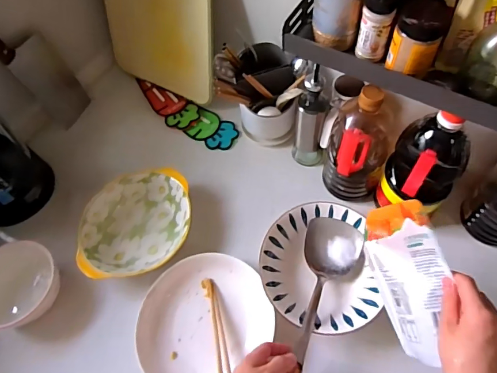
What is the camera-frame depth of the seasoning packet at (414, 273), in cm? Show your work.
Opposite edges: (383, 207), (440, 366)
True size parallel to the image plane ≈ 21.4 cm
Size in pixels = √((440 − 383)² + (366 − 207)²) = 169 px
Focal length ≈ 400 px
Depth = focal length × true size ÷ size in pixels = 400 × 21.4 ÷ 169 = 50.7 cm
